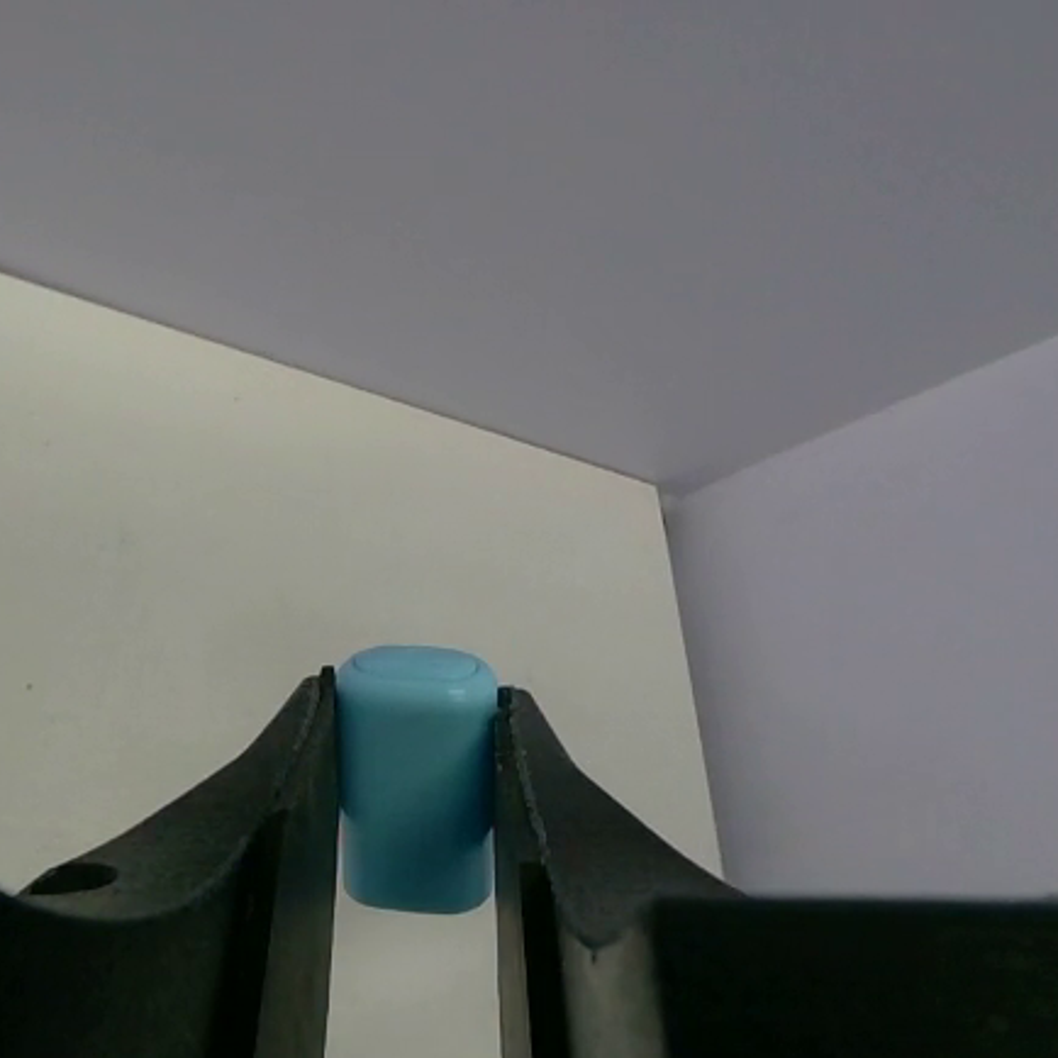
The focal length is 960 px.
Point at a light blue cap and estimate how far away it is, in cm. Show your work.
Position in the image: (415, 781)
Opposite edges: (418, 647), (418, 910)
Size in the image = 910 - 647 = 263 px
Physical size: about 4.0 cm
Depth = focal length * physical size / size in the image = 960 * 4.0 / 263 = 14.6 cm
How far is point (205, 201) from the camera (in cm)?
49.8
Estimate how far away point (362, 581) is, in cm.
63.8
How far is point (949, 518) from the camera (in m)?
0.763
